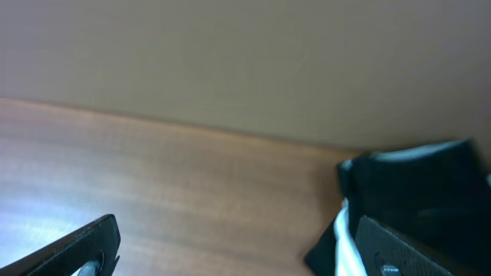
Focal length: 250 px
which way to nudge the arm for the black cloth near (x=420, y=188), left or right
I'm going with right.

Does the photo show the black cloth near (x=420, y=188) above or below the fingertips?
The black cloth near (x=420, y=188) appears above the fingertips in the photo.

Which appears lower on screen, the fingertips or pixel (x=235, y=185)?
The fingertips are lower in the photo.

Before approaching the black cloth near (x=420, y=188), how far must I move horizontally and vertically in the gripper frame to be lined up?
It's 262 millimeters to the right and 151 millimeters down.

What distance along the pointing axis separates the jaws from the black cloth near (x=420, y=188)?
About 232 millimeters.

